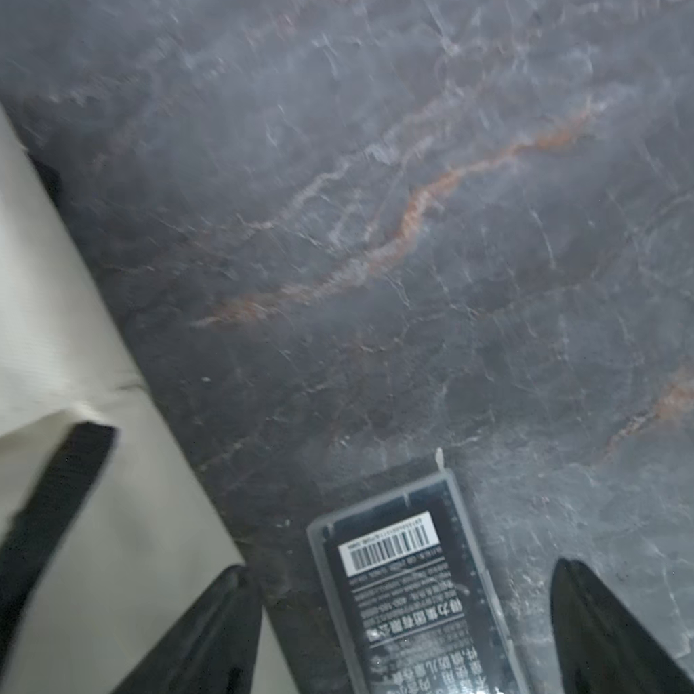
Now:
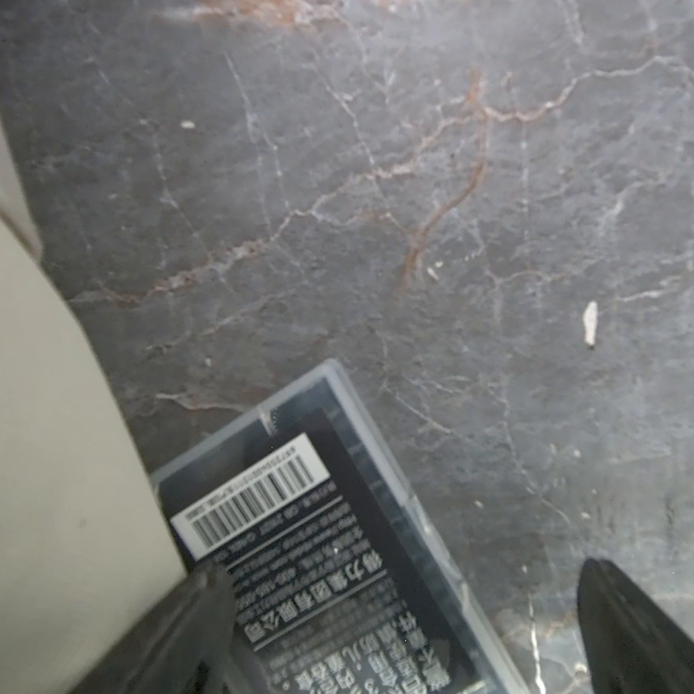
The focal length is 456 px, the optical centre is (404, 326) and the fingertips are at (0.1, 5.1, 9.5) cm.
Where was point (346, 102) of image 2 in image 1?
[287, 355]
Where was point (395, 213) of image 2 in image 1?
[319, 412]
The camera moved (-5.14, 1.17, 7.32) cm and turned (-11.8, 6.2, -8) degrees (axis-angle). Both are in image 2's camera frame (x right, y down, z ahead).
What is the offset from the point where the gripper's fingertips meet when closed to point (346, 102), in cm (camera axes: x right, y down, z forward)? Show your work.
Match in image 1: (287, 355)
Lens distortion: small, but non-square pixels can throw off triangulation
Estimated depth: about 9.9 cm
Right of the camera: about -1.3 cm
Down from the camera: about -4.6 cm
From the fingertips = (right, down, depth) - fingertips = (-1.3, -4.6, 9.9) - (0.1, 5.1, 9.5) = (-1.4, -9.7, 0.4) cm
Would the fingertips close on that exact spot? no
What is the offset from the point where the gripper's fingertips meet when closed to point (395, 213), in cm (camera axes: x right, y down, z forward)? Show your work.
Match in image 1: (319, 412)
Lens distortion: small
Without the rotation = (319, 412) rotated by (11.8, -6.2, 8) degrees = (264, 302)
Parallax in x = 264 - 395 = -131 px
Pixels from centre = 264 - 404 = -140 px
Depth = (focal length * move right - pixels from centre * move ahead) / parallax = (456 * (-5.14) - (-140) * 7.32) / (-131) = (-2343.84 - (-1024.8)) / (-131) = -1319.04 / (-131) = 10.1 cm
Right of the camera: about -0.2 cm
Down from the camera: about -2.3 cm
From the fingertips = (right, down, depth) - fingertips = (-0.2, -2.3, 10.1) - (0.1, 5.1, 9.5) = (-0.3, -7.4, 0.6) cm
Would the fingertips close on that exact spot? no
